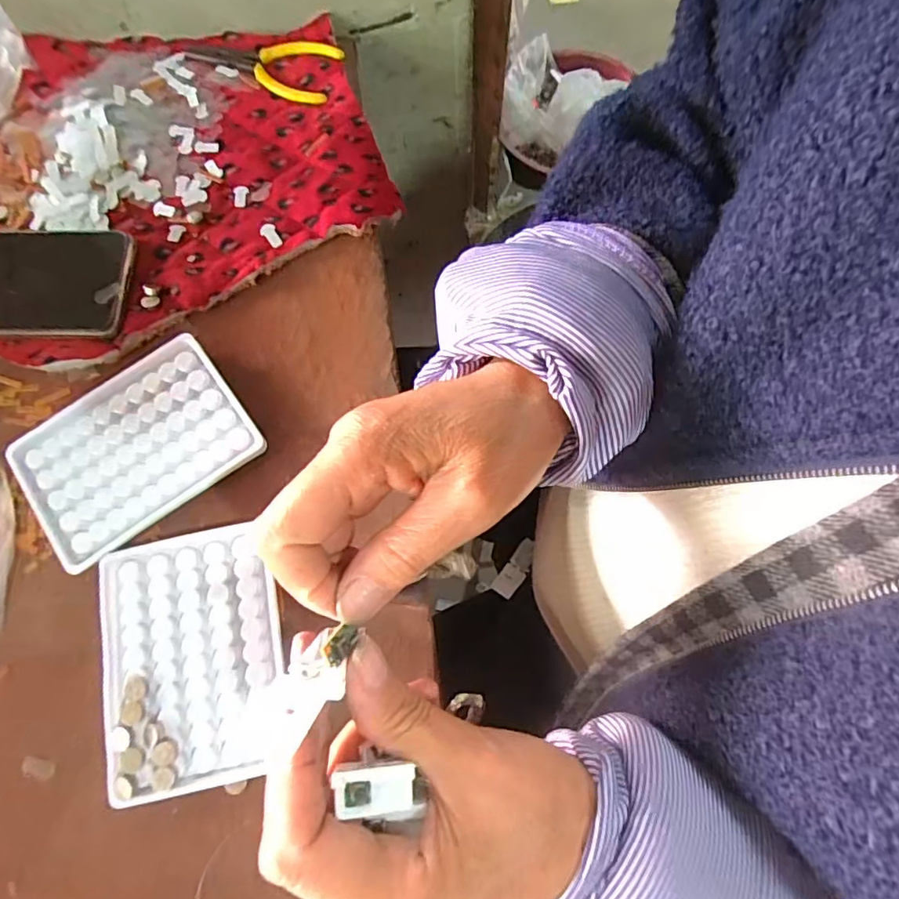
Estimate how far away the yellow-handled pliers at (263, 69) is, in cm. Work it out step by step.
Edges: (184, 57), (345, 57)
Real size across the line of sight: about 12.5 cm
Size in the image = 345 - 184 = 161 px
Focal length: about 540 px
Depth = focal length * real size / size in the image = 540 * 12.5 / 161 = 41.9 cm
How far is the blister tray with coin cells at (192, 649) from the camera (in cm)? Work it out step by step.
Edges: (186, 534), (201, 791)
Real size across the line of sight: about 14.1 cm
Size in the image = sqrt((201 - 186)^2 + (791 - 534)^2) = 257 px
Depth = focal length * real size / size in the image = 540 * 14.1 / 257 = 29.6 cm
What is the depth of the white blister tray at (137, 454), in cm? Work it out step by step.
Edges: (36, 519), (231, 390)
Real size across the line of sight: about 14.2 cm
Size in the image = sqrt((231 - 36)^2 + (519 - 390)^2) = 234 px
Depth = focal length * real size / size in the image = 540 * 14.2 / 234 = 32.8 cm
